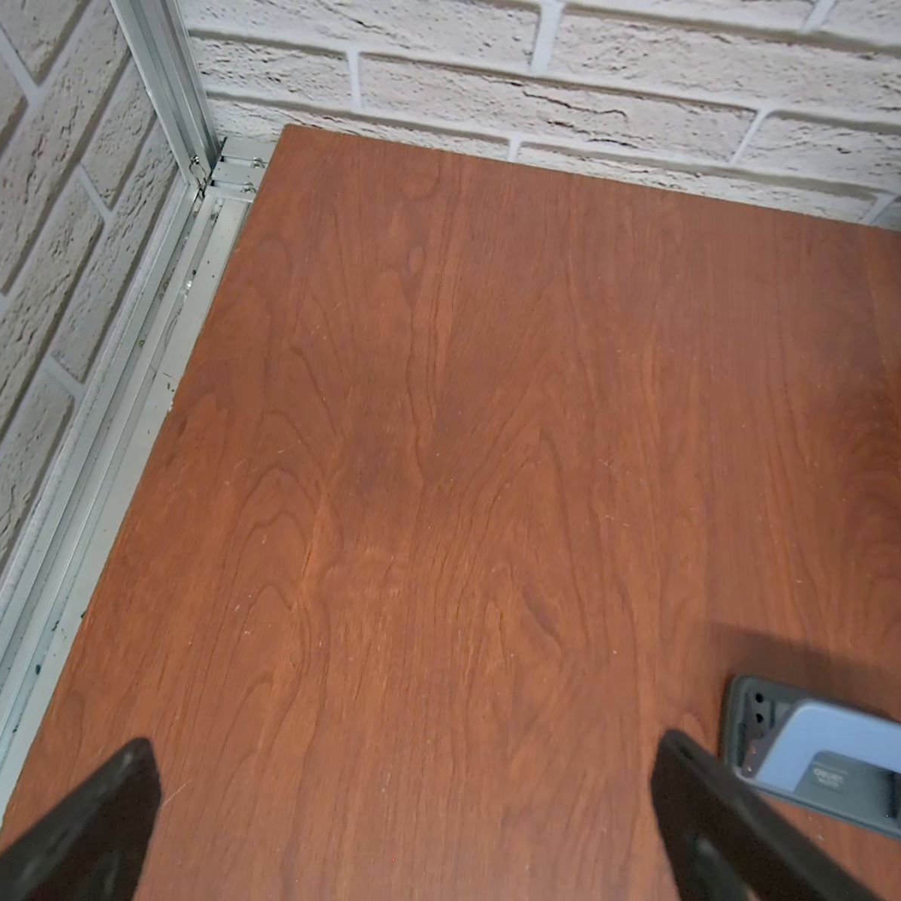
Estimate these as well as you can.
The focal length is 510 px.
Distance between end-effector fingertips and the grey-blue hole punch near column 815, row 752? My estimate: 10.8 in.
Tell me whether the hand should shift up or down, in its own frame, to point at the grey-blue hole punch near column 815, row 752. The gripper should go down.
